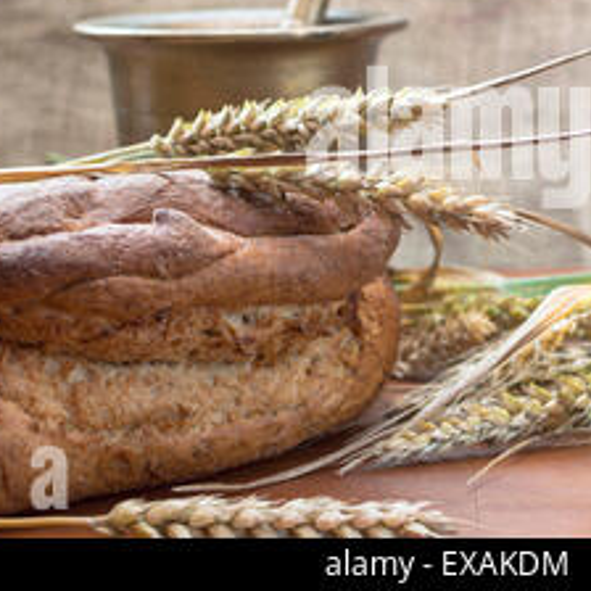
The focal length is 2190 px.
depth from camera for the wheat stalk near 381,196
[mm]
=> 587mm
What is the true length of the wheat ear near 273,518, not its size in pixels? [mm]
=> 88mm
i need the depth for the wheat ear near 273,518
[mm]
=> 543mm
